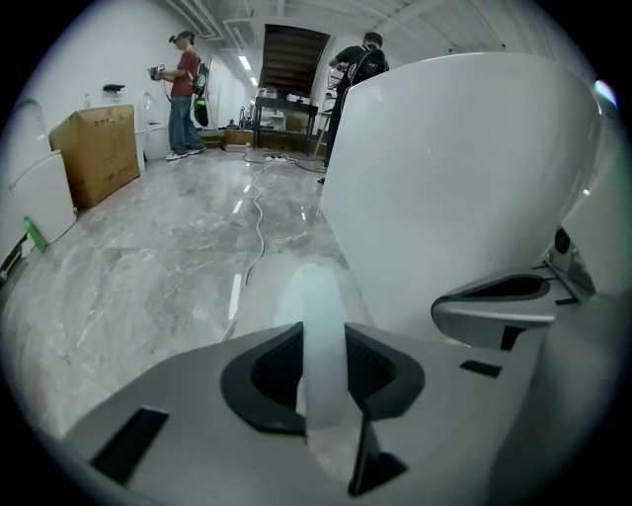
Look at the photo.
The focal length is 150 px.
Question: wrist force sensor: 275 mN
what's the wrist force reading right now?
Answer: The wrist force sensor reads 275 mN.

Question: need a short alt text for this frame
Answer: Fisheye gripper view of a room with a shiny marbled floor, a cardboard box and a large glossy white object.

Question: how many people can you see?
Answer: There are two people in view.

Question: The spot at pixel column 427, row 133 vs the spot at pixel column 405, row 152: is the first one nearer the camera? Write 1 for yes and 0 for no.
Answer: 1

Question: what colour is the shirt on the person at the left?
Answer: Dark red

